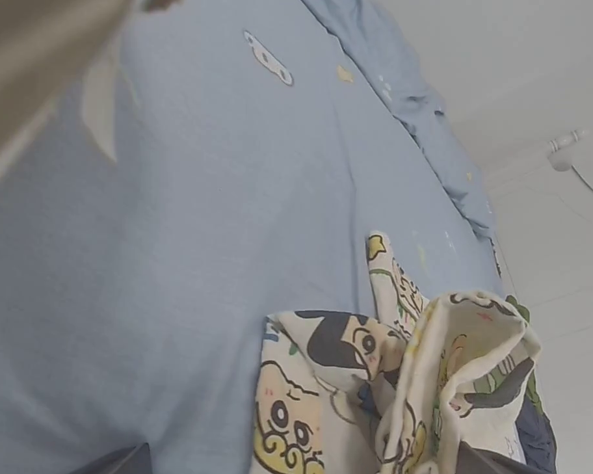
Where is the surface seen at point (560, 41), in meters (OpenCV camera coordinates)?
(1.304, -1.040, 1.330)

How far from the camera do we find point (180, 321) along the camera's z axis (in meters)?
0.094

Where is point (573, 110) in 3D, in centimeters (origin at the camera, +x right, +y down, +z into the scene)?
(126.0, -63.1, 126.1)

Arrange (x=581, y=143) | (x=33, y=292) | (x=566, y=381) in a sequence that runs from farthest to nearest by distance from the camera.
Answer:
(x=581, y=143)
(x=566, y=381)
(x=33, y=292)

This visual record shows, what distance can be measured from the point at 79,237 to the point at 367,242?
0.612 feet

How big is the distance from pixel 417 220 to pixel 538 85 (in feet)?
5.776

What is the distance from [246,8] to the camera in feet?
0.832

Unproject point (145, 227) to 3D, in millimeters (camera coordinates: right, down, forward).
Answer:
(-46, -4, 99)

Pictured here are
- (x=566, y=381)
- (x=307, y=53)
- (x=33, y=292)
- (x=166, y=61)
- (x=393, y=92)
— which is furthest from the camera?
(x=566, y=381)

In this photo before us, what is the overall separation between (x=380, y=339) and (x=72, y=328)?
106mm

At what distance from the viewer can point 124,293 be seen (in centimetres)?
8.5

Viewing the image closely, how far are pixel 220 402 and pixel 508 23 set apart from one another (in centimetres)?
192.6

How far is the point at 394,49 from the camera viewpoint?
21.83 inches

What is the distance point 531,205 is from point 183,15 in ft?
4.647

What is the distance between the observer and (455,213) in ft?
2.379

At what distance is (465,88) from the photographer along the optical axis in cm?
162.8

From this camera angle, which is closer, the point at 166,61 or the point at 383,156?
the point at 166,61

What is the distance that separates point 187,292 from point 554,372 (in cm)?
121.4

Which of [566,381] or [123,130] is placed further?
[566,381]

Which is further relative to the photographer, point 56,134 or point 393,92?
point 393,92

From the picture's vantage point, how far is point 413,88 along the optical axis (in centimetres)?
61.5

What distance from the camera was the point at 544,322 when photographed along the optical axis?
3.137 ft

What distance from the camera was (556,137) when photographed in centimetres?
127.6
